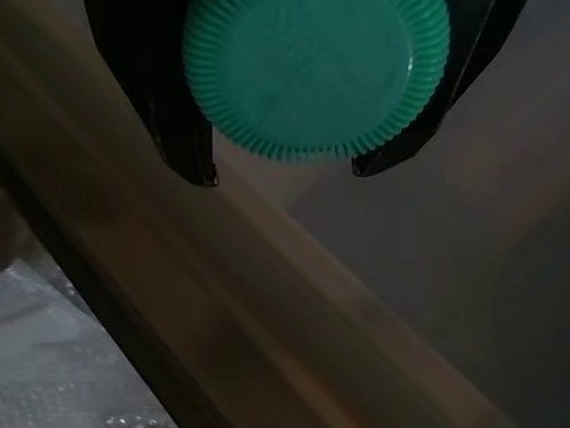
(1) Camera-to-spot at pixel (x=61, y=313) range? (Unit: cm) Number only.
Solution: 37.8
(2) Which has the larger distance to the camera, the spot at pixel (x=466, y=54) or the spot at pixel (x=93, y=394)?
Solution: spot at pixel (x=93, y=394)
(3) What is the depth value of the spot at pixel (x=455, y=49)? (Unit: cm) Number only.
Solution: 7.8
(4) the depth at the spot at pixel (x=180, y=26)? (Unit: cm) Number only.
Solution: 7.3
(5) Quick one: depth of the spot at pixel (x=435, y=52)? (Unit: cm) Number only.
Solution: 6.9
